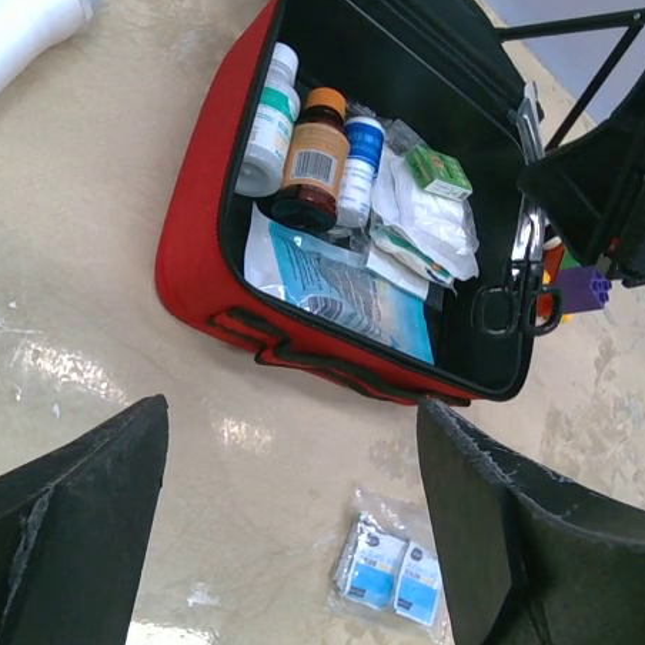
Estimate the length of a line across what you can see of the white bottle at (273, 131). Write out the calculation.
Physical size ≈ 10.2 cm
Edge pixels: (255, 197), (295, 54)
Apparent size = √((295 - 255)² + (197 - 54)²) = 148 px
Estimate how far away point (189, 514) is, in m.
0.320
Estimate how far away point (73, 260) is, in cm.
30.6
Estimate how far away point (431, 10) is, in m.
0.378
